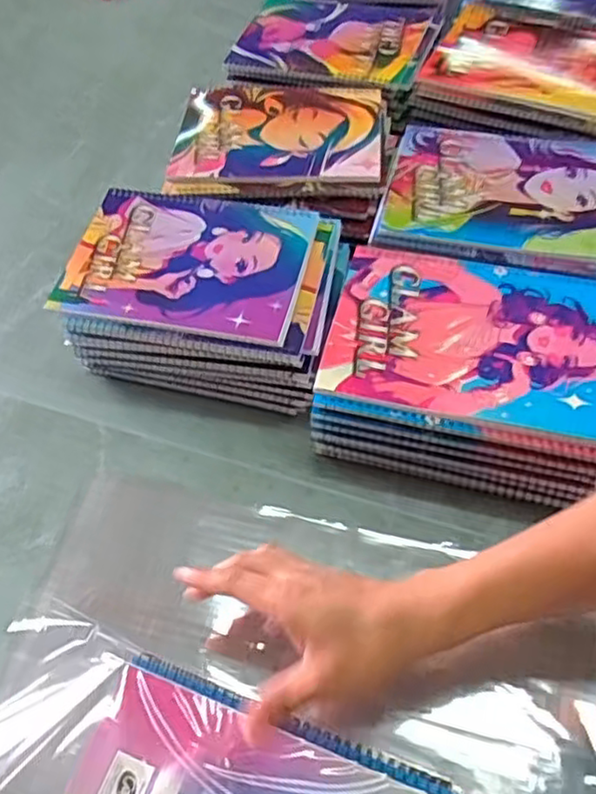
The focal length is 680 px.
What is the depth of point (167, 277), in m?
0.554
